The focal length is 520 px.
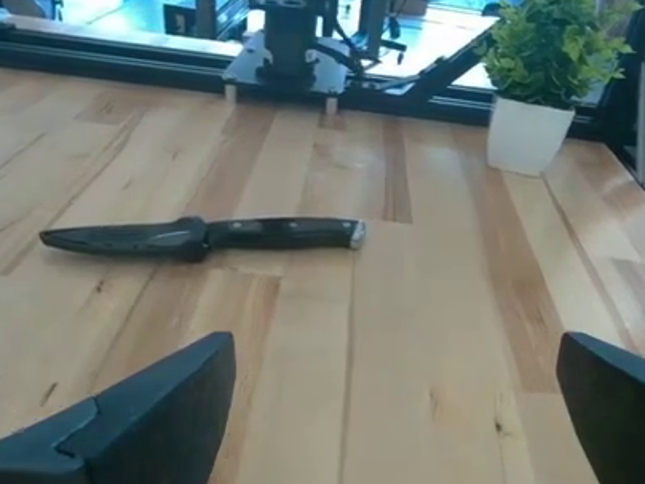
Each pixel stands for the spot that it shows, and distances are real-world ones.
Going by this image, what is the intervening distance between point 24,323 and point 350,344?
0.564ft

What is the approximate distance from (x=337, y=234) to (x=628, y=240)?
0.238 metres

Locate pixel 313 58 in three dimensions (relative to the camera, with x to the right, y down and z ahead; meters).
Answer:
(-0.008, -0.197, 0.568)

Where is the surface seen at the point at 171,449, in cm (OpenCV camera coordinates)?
(-2.2, 3.1, 7.7)

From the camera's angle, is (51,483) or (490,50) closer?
(51,483)

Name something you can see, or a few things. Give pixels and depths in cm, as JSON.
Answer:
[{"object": "small potted plant", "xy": [545, 66], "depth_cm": 41.4}]

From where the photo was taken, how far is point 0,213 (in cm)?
36.0

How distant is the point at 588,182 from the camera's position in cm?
47.4

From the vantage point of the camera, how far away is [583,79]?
40.9 centimetres

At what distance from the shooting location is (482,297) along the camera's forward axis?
32.4 centimetres

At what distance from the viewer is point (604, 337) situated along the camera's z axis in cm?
30.1

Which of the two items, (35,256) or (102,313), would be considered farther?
(35,256)

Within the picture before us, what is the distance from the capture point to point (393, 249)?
36.1cm

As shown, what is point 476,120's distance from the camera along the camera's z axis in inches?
21.98

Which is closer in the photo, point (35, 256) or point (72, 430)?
point (72, 430)

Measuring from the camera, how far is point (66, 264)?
32.1cm

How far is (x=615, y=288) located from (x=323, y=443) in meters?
0.239

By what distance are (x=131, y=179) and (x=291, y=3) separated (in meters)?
0.241
